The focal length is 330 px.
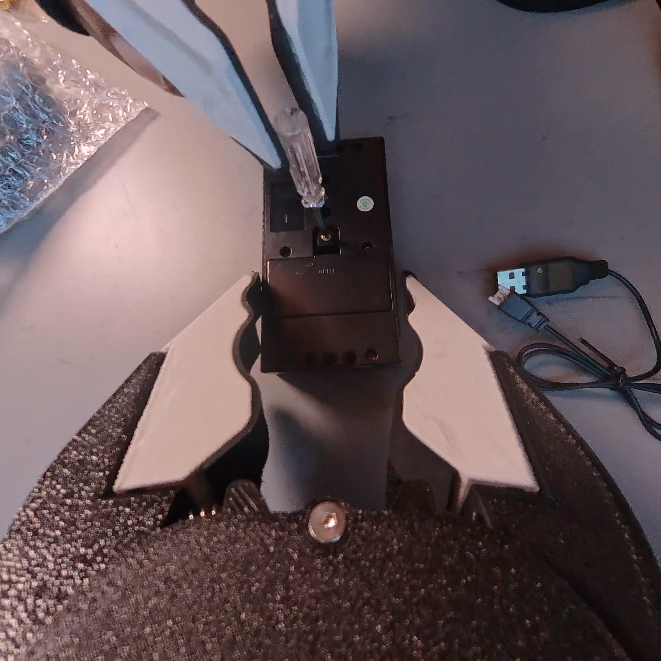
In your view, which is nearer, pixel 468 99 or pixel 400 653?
pixel 400 653

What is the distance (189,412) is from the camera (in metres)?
0.076

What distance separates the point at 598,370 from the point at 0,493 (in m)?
0.265

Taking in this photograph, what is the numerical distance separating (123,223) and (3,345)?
0.083 meters

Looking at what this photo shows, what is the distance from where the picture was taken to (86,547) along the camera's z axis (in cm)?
5.5

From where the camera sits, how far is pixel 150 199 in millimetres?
177

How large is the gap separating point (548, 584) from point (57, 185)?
0.803 feet

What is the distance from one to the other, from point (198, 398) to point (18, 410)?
14.4 cm

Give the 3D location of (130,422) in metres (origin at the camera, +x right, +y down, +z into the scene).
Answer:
(-0.043, 0.020, 0.074)

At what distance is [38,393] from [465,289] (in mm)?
209

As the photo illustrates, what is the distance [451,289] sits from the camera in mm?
155

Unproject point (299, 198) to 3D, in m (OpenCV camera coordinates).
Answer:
(-0.013, -0.059, 0.143)

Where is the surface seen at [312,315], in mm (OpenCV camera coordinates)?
(-7, -7, 136)

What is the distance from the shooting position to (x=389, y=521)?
0.054 m

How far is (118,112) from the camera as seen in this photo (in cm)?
18.2

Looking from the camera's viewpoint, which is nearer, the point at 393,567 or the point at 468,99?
the point at 393,567

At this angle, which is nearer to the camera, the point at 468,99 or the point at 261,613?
the point at 261,613

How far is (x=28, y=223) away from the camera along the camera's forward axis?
18.0 cm

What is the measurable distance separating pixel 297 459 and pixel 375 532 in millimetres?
101

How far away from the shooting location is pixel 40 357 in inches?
6.56

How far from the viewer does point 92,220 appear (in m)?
0.177
